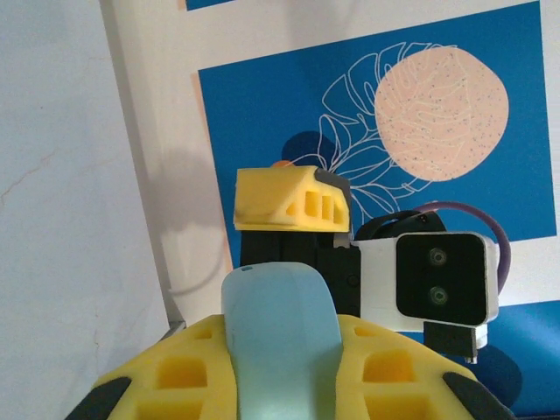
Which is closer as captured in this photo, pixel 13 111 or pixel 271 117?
pixel 13 111

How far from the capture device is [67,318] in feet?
1.352

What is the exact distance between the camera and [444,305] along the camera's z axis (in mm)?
157

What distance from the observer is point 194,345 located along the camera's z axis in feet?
0.247

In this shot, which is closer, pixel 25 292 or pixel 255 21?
pixel 25 292

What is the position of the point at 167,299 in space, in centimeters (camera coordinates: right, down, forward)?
(-23.7, 18.9, 72.0)

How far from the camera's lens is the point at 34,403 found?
35.3 centimetres

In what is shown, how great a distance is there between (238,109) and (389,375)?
0.636 meters

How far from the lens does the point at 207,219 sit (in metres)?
0.690

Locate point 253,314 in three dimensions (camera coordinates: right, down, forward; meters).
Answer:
(-0.006, 0.023, 0.076)

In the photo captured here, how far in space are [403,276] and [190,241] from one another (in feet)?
1.923

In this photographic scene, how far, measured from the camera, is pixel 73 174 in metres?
0.459

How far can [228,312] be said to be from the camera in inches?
3.10

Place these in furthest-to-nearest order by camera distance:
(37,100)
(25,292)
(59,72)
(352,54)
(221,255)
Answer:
1. (221,255)
2. (352,54)
3. (59,72)
4. (37,100)
5. (25,292)

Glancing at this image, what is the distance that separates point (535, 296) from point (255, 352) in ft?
2.574

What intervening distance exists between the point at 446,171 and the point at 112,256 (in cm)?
59.3

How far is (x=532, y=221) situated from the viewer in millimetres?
637

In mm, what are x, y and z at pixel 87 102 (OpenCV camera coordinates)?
(-288, -160, 511)

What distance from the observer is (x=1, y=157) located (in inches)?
14.05

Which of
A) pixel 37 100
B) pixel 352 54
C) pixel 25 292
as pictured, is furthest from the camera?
pixel 352 54

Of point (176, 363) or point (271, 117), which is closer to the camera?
point (176, 363)

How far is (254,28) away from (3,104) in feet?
1.406

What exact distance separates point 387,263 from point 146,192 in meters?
0.618
